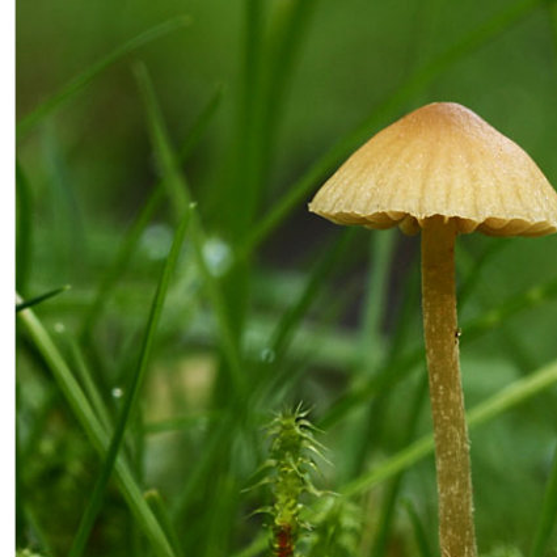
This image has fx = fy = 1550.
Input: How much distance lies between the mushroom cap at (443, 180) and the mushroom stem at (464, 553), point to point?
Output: Roughly 31 mm.
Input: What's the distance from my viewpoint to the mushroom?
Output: Roughly 115 mm.
